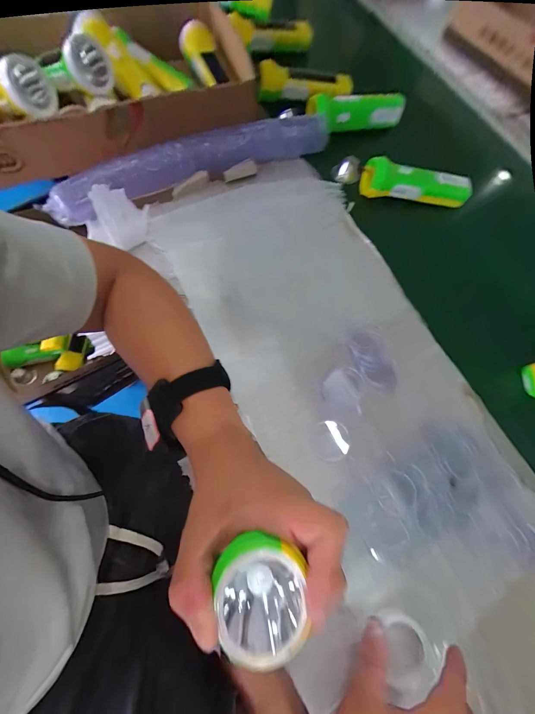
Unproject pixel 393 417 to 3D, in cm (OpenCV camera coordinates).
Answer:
(14.7, 7.1, 30.8)

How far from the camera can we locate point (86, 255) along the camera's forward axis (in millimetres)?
233

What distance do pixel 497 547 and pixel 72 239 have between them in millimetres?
510

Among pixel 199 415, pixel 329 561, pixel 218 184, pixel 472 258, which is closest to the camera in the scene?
pixel 329 561

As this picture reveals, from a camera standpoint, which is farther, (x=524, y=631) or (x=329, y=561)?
(x=524, y=631)

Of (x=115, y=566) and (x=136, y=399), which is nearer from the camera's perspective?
(x=115, y=566)

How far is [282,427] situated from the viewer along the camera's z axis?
1.001ft

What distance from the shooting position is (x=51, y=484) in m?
0.233

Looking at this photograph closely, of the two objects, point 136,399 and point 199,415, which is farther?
point 136,399

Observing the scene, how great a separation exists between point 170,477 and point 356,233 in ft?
1.455

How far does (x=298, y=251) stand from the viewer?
400 mm

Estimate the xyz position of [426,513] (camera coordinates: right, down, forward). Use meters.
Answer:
(0.170, 0.167, 0.282)

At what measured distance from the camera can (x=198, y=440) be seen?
19.9 centimetres

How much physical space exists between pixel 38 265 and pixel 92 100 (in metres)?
0.306

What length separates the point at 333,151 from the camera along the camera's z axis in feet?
1.503

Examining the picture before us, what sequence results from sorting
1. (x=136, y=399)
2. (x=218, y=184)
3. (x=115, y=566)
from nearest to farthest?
(x=115, y=566)
(x=218, y=184)
(x=136, y=399)

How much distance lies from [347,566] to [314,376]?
0.198 m

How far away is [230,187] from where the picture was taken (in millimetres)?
393

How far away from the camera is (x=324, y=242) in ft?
1.291

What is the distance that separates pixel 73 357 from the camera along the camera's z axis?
618 mm

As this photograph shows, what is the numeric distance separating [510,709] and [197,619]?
1.210 feet

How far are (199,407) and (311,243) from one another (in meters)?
0.304

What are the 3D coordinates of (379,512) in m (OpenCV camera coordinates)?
(0.119, 0.166, 0.282)
